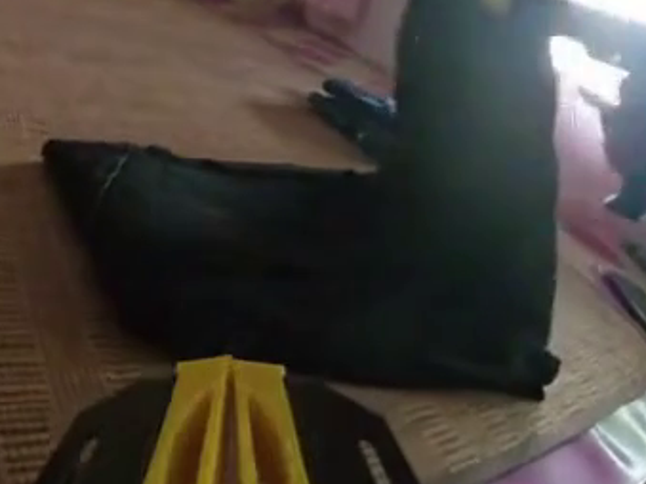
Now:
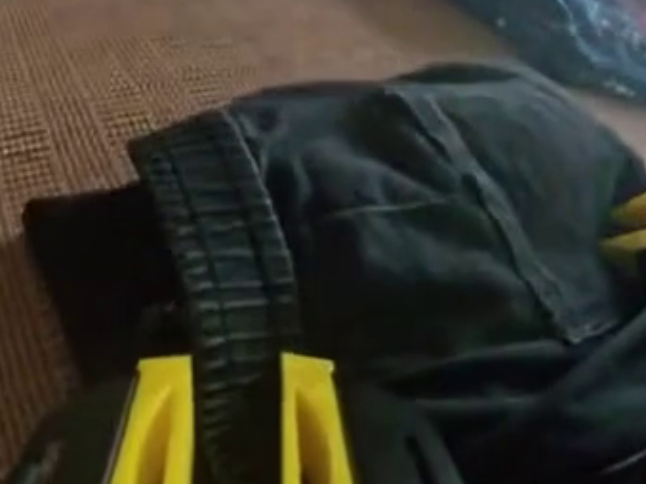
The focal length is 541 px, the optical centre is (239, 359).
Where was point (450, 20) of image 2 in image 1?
[323, 132]
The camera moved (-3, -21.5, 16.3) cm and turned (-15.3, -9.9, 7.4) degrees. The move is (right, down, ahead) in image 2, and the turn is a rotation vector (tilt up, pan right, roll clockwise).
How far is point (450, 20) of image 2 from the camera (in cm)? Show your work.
Same point in image 1: (323, 132)
Lens distortion: too large to triangulate
Estimated depth ≈ 51.6 cm
